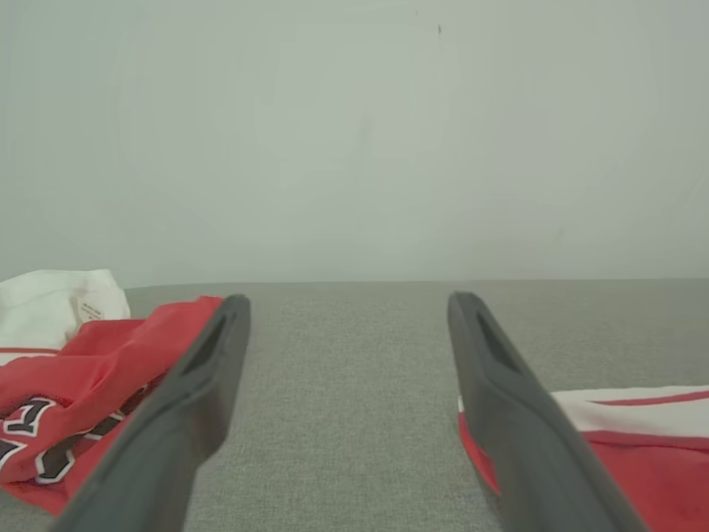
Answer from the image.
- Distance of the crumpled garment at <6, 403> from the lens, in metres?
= 0.24
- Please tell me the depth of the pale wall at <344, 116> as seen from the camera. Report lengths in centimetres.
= 59
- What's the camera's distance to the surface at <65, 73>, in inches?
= 22
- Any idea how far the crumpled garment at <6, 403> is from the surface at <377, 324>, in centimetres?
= 26
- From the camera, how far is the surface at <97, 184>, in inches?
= 24
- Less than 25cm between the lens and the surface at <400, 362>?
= No
